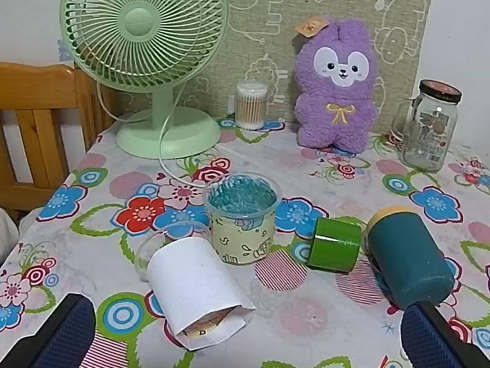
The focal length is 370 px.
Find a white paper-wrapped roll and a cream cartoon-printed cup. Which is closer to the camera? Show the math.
White paper-wrapped roll: pixel (196, 289), depth: about 27.4 cm
Cream cartoon-printed cup: pixel (242, 217), depth: about 33.3 cm
Compare the depths: 27.4 < 33.3
Closer: white paper-wrapped roll
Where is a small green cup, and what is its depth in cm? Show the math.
Location: (334, 245)
Endpoints: (330, 270), (341, 220)
Size in the image = sqrt((341 - 330)^2 + (270 - 220)^2) = 51 px
True size: about 5.1 cm
Distance = focal length * true size / size in the image = 370 * 5.1 / 51 = 37.0 cm
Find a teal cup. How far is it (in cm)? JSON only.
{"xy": [411, 260], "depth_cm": 32.5}
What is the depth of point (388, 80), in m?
0.640
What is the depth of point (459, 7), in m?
0.544
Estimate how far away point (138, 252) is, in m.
0.385
